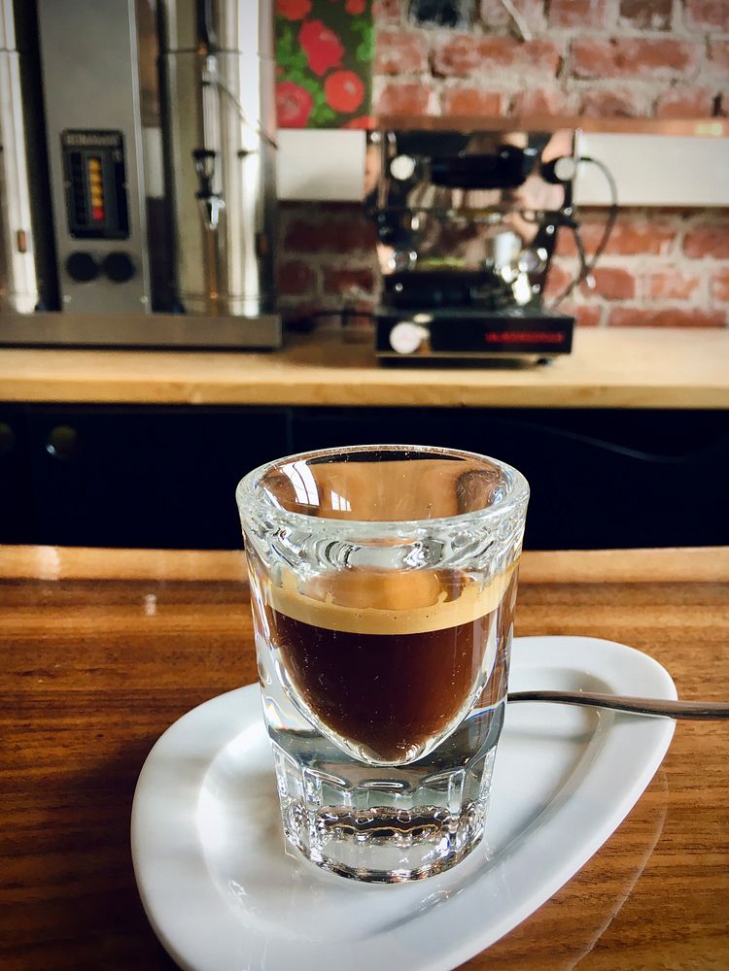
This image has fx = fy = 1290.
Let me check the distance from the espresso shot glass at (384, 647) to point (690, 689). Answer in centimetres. around 6.9 centimetres
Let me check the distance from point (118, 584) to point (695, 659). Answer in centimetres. around 12.9 centimetres
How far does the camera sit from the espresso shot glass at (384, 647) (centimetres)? around 23.7 centimetres
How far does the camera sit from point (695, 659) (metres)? around 0.272 metres
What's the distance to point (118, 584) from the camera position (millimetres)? around 296 millimetres
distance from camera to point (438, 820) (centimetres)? around 23.8 centimetres
